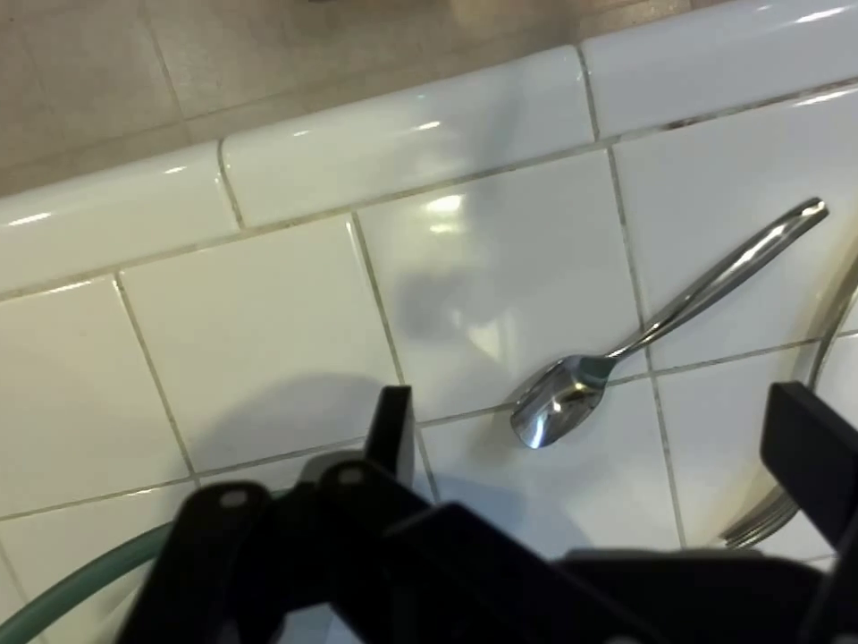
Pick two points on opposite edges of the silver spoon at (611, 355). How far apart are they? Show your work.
Actual size ≈ 14.0 cm
Opposite edges: (518, 434), (765, 227)
Apparent size = √((765 − 518)² + (434 − 227)²) = 322 px
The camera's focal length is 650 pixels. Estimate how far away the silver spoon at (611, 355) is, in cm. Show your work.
Depth = focal length × actual size / apparent size = 650 × 14.0 / 322 = 28.3 cm
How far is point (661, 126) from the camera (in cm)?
27.4
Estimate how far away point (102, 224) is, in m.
0.293
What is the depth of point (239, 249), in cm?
29.3
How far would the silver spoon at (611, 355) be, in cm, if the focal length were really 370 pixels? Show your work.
Depth = focal length × actual size / apparent size = 370 × 14.0 / 322 = 16.1 cm
